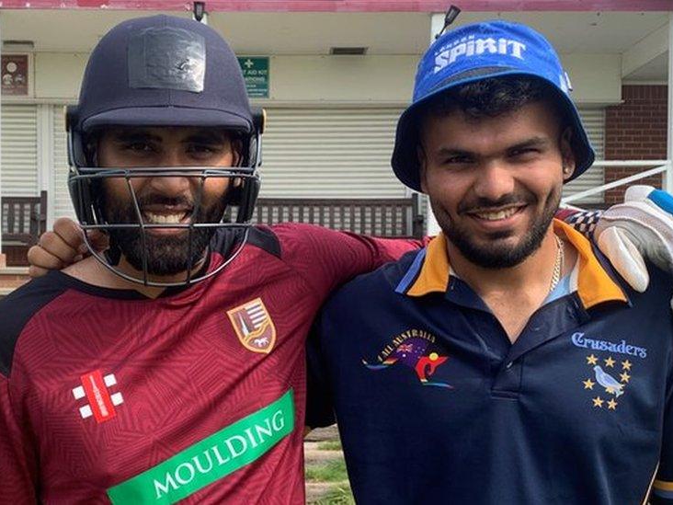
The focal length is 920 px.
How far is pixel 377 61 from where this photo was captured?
11230 mm

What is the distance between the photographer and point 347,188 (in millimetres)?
11650

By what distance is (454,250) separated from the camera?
2014mm

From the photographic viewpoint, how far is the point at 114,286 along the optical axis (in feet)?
6.37

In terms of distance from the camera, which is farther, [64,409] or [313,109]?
[313,109]

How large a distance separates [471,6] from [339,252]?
7611mm

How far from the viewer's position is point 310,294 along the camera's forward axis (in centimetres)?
216

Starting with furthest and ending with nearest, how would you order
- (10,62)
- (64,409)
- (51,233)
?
(10,62), (51,233), (64,409)

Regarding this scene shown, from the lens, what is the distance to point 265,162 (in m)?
11.6

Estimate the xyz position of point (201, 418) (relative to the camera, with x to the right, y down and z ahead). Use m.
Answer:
(-0.27, 0.33, 1.85)

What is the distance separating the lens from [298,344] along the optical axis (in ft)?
6.79

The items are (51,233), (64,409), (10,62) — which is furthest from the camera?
(10,62)

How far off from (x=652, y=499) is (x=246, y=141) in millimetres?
1166

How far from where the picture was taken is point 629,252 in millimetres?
1908

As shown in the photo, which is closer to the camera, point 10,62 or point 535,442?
point 535,442

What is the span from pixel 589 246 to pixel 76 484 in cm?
118

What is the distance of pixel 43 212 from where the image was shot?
10.9 m

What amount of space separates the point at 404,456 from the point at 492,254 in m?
0.46

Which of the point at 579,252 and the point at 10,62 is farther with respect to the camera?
the point at 10,62

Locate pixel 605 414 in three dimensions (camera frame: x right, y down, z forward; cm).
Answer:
(53, 32, 182)

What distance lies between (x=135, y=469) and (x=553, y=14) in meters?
8.74

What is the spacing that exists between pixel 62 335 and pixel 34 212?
31.5ft

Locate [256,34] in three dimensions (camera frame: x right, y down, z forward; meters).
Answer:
(-0.90, -2.46, 10.42)
